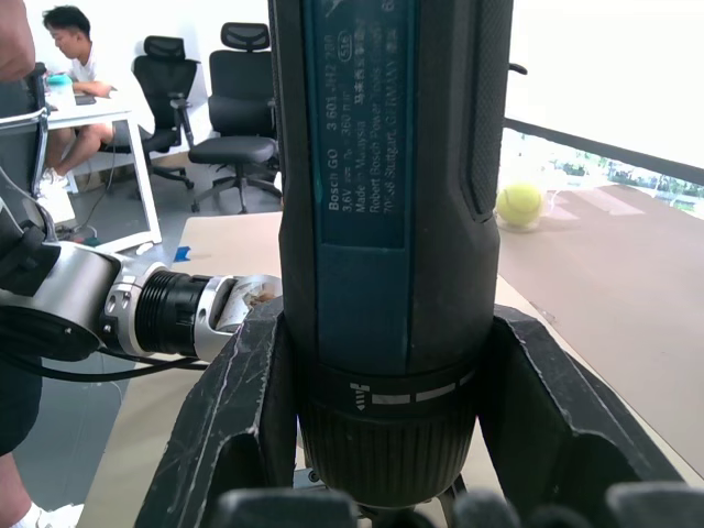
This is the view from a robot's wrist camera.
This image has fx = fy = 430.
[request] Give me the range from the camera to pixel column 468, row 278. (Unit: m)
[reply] Around 0.067m
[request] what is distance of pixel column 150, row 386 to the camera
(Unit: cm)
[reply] Around 33.7cm
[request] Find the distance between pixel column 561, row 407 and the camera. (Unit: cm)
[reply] Around 5.9cm
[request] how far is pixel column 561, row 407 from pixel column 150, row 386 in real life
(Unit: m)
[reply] Around 0.346m
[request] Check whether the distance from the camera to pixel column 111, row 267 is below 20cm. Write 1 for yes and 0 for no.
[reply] 0
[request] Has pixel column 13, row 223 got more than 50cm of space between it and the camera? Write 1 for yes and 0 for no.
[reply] 0
